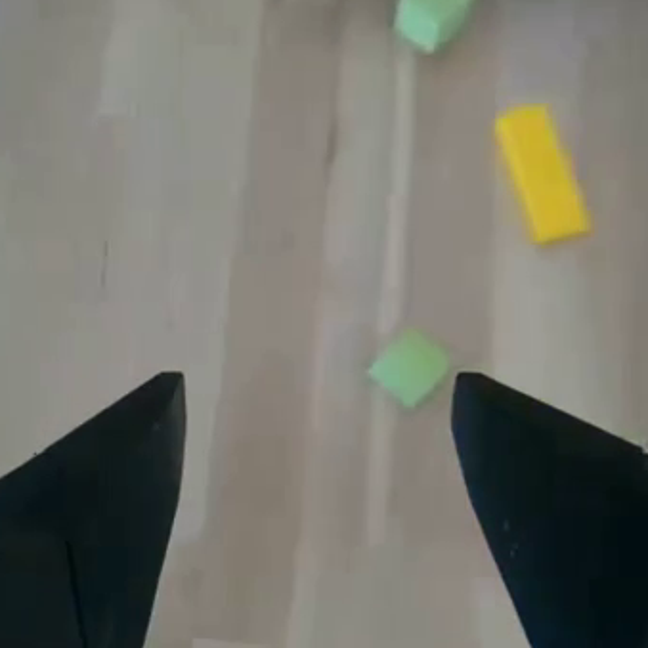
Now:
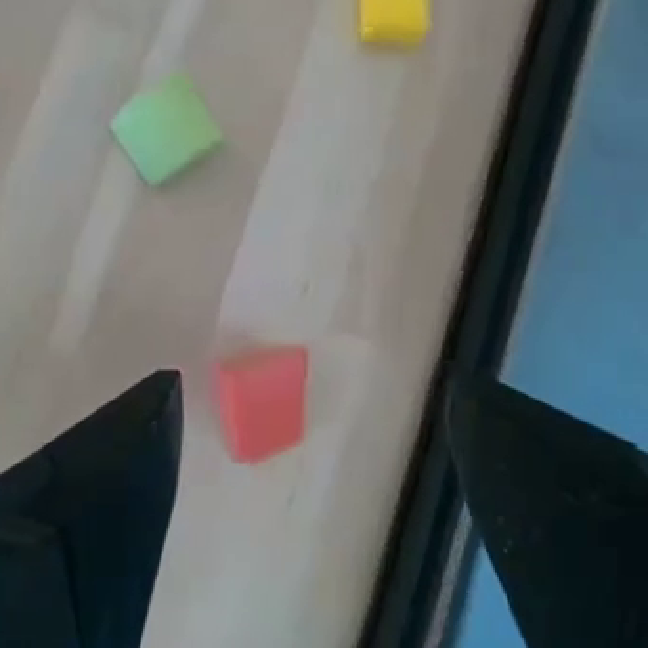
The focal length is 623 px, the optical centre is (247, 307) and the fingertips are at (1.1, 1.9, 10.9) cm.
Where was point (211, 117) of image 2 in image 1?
[442, 352]
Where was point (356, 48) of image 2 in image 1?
[535, 250]
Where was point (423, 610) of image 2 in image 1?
out of view
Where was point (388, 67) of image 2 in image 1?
[567, 258]
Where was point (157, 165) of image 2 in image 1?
[410, 394]
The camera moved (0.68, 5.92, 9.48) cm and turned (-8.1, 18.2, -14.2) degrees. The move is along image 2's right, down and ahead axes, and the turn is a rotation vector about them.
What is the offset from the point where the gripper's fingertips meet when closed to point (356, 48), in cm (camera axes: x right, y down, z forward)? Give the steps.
Same point in image 1: (535, 250)
Lens distortion: small
Corrected for the turn = (535, 250) rotated by (8.1, -18.2, 14.2) degrees = (338, 213)
Shift in y = 213 − 48 = 165 px
Pixels from centre = 213 − 307 = -94 px
Depth = (focal length × move down − pixels from centre × move ahead) / shift = (623 × 5.92 − (-94) × 9.48) / 165 = (3688.16 − (-891.12)) / 165 = 4579.28 / 165 = 27.8 cm
Right of the camera = (x − centre x) × depth / focal length = (356 − 247) × 27.8 / 623 = 4.9 cm
Down from the camera = (y − centre y) × depth / focal length = (48 − 307) × 27.8 / 623 = -11.6 cm
Offset = (right, down, depth) − fingertips = (4.9, -11.6, 27.8) − (1.1, 1.9, 10.9) = (3.8, -13.5, 16.9) cm
Between the fingers? no
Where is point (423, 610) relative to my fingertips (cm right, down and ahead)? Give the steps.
Same point in image 1: out of view, so can't triangulate
Estimated depth ≈ 25.3 cm
Right of the camera ≈ 7.2 cm
Down from the camera ≈ 12.5 cm
Offset = (right, down, depth) − fingertips = (7.2, 12.5, 25.3) − (1.1, 1.9, 10.9) = (6.1, 10.6, 14.4) cm
Between the fingers? no
